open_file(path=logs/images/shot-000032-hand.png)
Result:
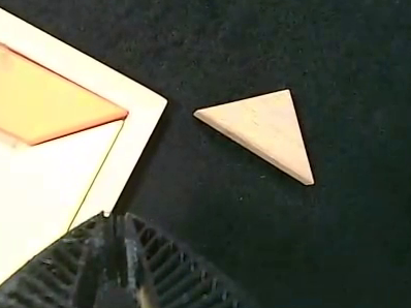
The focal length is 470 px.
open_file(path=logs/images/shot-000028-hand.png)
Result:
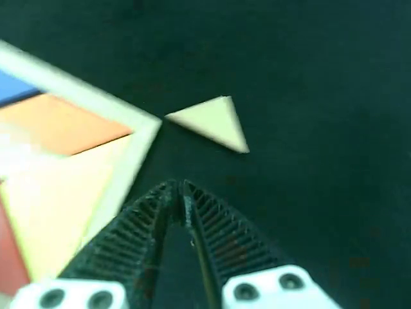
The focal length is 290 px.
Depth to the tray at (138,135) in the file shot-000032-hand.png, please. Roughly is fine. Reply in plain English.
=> Roughly 16 centimeters from the viewpoint.
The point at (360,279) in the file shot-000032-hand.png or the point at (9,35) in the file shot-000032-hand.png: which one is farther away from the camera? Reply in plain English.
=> That's the point at (360,279) in the file shot-000032-hand.png.
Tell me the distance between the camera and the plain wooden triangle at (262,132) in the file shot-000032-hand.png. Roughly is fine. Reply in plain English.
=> About 17 centimeters from the camera.
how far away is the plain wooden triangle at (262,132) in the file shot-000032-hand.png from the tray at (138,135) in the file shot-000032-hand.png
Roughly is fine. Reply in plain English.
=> approx 4 centimeters
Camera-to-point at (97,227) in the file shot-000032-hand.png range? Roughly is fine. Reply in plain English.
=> Its depth is about 12 centimeters.
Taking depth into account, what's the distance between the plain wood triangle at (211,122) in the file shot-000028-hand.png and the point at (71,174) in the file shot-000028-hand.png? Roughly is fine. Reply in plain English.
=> It's about 8 centimeters.
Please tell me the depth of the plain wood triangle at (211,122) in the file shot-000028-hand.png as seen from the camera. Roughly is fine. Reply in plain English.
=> 17 centimeters from the camera.
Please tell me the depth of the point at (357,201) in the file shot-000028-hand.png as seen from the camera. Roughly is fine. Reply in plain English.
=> That's 18 centimeters.
